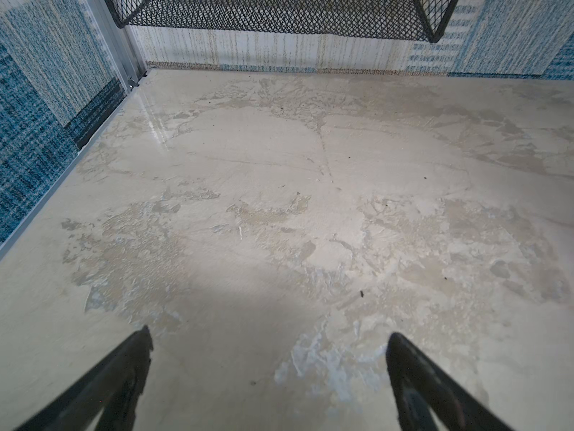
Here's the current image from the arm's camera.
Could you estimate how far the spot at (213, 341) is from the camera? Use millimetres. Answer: Approx. 152 mm
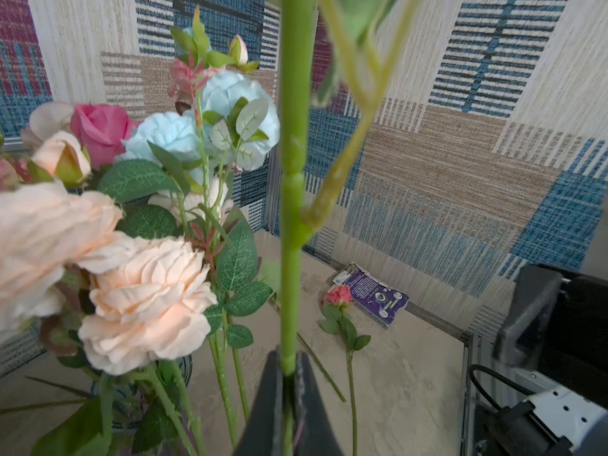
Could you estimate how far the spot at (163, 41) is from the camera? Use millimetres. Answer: Approx. 463 mm
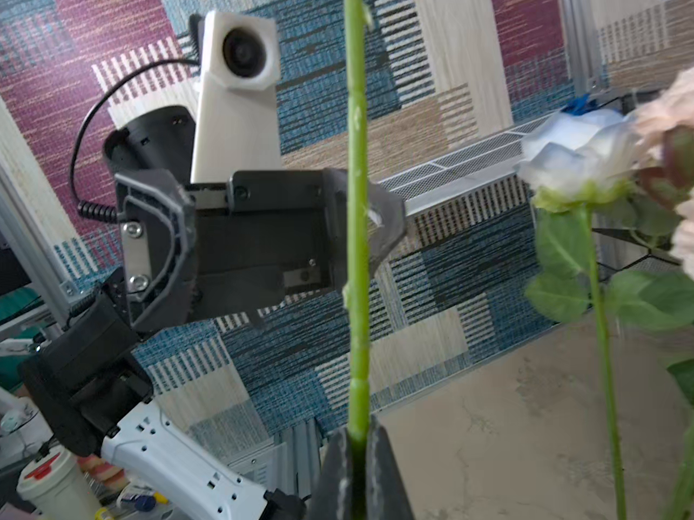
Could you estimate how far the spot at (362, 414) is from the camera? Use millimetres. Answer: Approx. 85 mm
